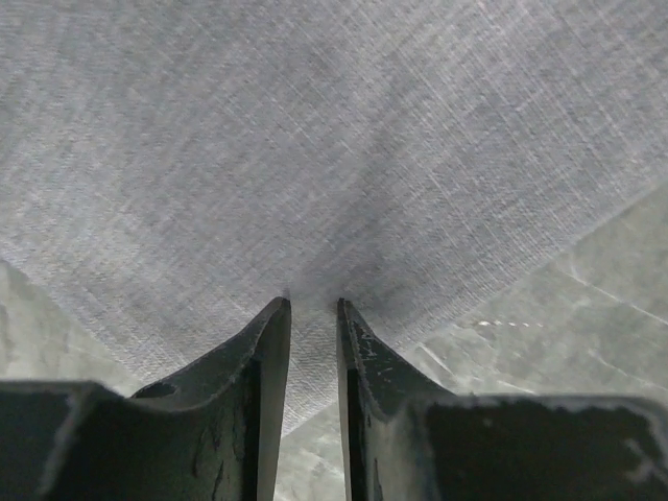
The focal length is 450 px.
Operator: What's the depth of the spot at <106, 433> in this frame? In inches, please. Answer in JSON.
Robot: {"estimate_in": 1.4}
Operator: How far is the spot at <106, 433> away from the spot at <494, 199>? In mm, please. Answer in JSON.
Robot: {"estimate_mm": 117}
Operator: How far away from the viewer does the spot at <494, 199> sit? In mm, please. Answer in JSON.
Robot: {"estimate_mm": 129}
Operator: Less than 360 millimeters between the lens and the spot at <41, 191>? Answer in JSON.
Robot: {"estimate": true}
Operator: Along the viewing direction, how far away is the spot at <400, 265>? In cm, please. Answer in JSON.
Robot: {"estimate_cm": 14.3}
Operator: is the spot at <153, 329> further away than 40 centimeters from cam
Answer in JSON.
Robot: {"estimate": false}
